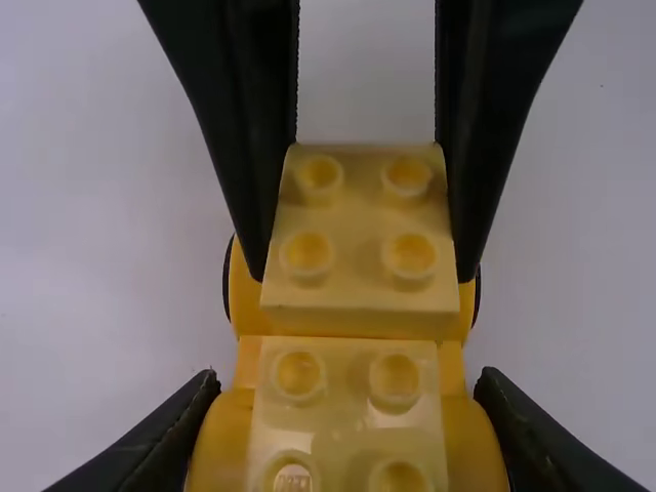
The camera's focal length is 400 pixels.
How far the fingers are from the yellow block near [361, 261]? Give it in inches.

1.7 in.

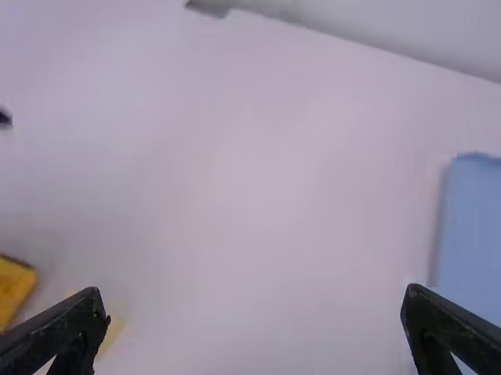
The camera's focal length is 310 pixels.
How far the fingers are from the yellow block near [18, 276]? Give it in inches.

9.1 in.

